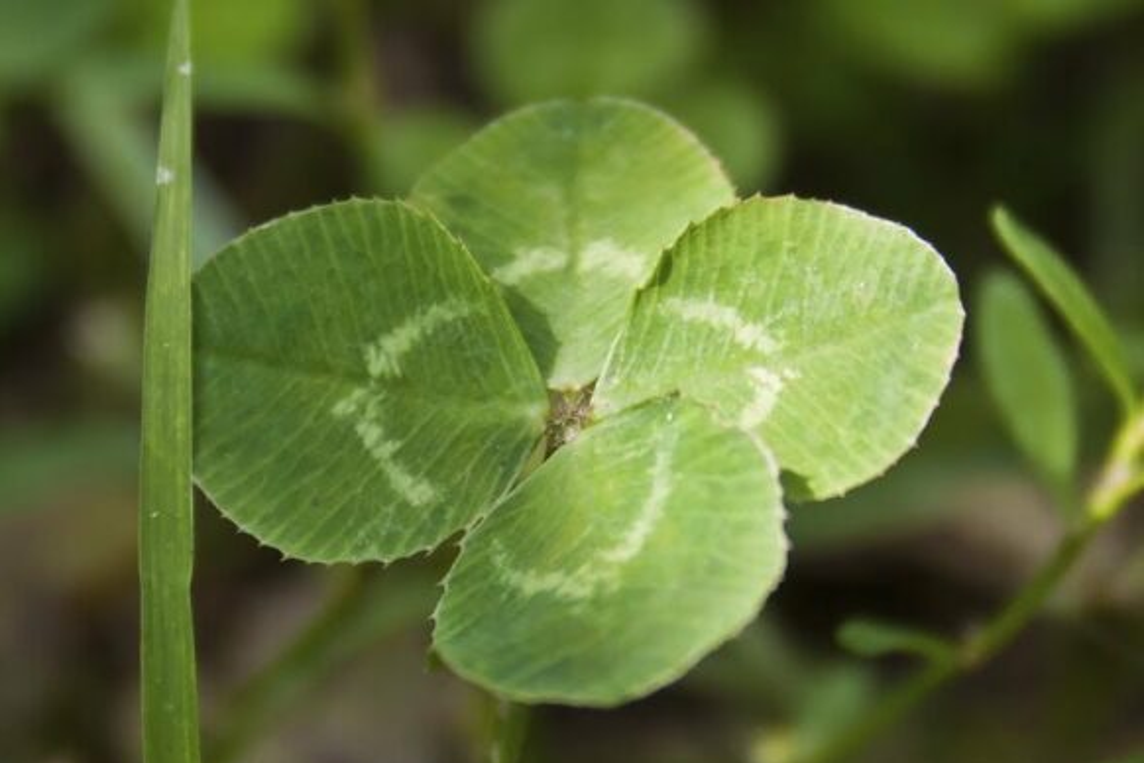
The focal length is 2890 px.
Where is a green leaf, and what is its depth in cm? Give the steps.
Pixel: (799, 335)
Edge pixels: (629, 319), (956, 351)
Apparent span = √((956 - 629)² + (351 - 319)²) = 329 px
True span ≈ 1.6 cm
Depth = focal length · true span / apparent span = 2890 · 1.6 / 329 = 14.1 cm
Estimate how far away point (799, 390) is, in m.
0.141
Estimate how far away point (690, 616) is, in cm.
12.8
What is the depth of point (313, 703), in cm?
20.4
